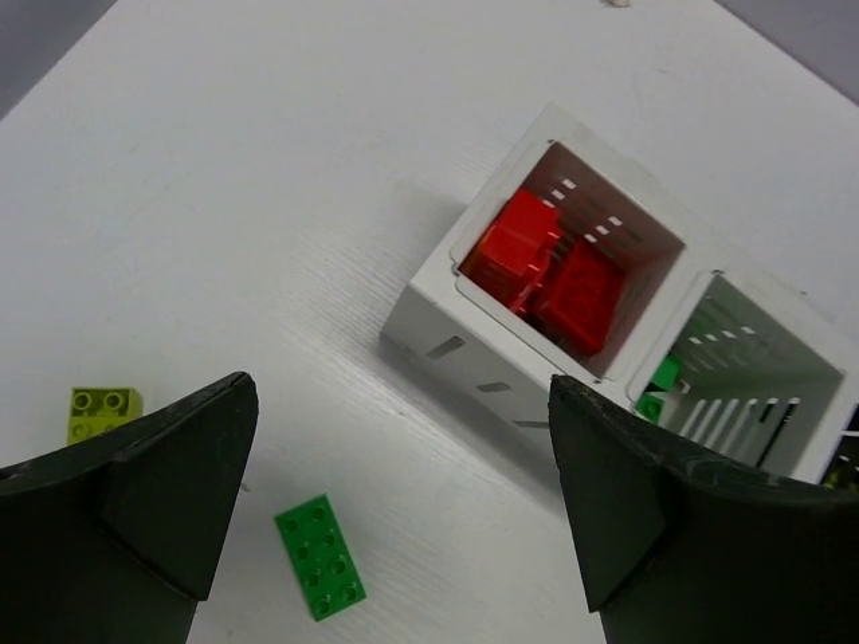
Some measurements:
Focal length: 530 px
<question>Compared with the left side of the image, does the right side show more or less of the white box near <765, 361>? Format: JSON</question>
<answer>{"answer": "more"}</answer>
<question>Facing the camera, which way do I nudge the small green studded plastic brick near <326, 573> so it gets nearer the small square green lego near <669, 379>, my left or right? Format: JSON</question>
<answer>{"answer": "left"}</answer>
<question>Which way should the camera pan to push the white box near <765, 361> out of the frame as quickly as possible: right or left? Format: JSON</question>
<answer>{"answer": "left"}</answer>
